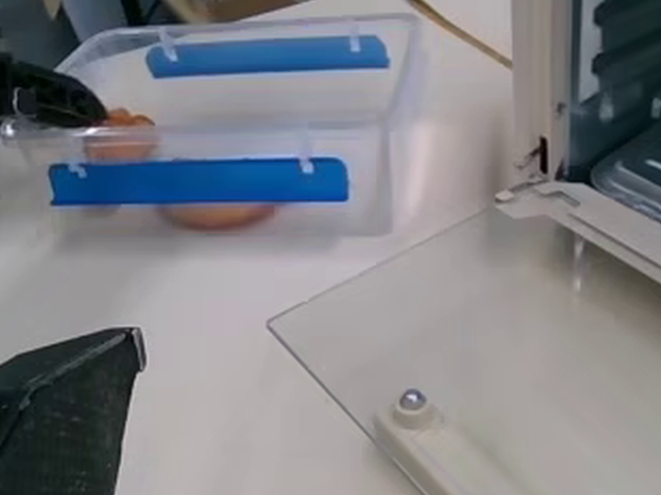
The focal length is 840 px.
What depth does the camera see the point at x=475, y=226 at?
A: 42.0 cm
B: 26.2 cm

A

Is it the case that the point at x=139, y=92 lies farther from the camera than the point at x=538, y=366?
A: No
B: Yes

B

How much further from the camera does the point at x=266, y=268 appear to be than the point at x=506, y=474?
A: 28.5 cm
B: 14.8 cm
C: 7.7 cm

B

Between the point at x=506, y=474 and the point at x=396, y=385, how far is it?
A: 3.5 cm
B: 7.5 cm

B

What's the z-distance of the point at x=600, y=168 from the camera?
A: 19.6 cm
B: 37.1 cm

B

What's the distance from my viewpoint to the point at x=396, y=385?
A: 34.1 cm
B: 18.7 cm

A

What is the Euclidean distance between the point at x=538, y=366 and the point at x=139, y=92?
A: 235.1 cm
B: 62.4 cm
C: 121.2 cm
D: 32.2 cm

D

